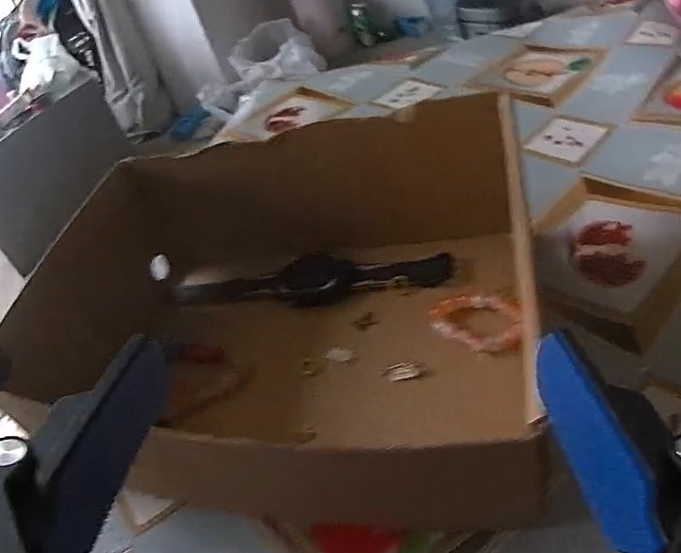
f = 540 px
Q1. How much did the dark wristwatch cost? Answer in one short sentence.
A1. The photo can't show what the watch cost.

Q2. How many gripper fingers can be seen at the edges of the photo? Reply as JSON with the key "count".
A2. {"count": 2}

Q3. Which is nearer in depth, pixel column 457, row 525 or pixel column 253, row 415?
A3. Closer: pixel column 457, row 525

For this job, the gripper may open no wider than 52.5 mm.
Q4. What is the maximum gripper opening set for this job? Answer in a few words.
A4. 52.5 mm

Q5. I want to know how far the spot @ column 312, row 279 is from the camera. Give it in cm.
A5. Roughly 36.9 centimeters.

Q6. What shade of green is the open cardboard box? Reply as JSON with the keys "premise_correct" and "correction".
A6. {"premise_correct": false, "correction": "The open cardboard box is brown, not green."}

